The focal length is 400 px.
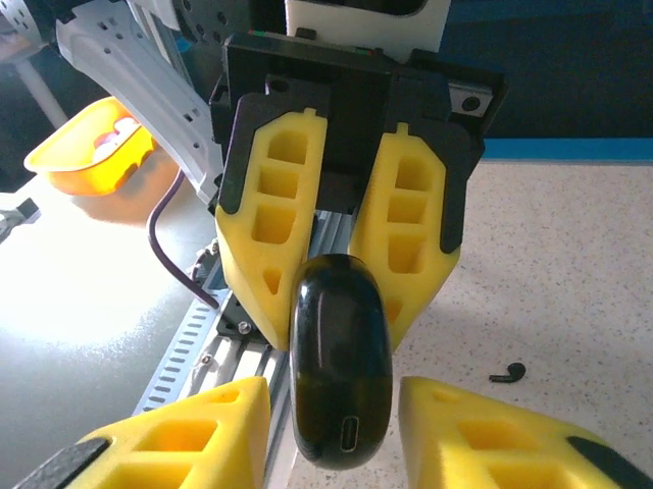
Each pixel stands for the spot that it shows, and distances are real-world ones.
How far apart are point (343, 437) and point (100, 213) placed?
0.68 meters

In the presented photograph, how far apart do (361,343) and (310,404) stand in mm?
15

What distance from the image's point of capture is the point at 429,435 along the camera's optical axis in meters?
0.07

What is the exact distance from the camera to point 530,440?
0.209ft

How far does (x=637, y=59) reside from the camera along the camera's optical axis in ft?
1.71

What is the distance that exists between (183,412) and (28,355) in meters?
0.51

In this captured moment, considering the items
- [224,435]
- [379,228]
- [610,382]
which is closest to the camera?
[224,435]

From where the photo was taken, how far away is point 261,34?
126mm

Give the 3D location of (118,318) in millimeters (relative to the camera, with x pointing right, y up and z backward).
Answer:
(-253, -85, -480)

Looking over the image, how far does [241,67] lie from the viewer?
0.411 feet

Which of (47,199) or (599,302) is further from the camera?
(47,199)

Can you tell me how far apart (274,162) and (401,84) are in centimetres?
4.7

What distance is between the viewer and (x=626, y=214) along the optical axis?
0.48 meters

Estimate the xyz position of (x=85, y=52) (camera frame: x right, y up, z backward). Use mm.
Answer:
(-212, 172, -345)

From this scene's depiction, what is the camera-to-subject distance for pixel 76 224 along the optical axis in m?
0.62

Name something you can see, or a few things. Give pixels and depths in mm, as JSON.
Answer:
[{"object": "case", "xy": [340, 377], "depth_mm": 76}]

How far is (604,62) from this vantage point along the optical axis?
532mm

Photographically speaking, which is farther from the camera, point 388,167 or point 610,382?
point 610,382
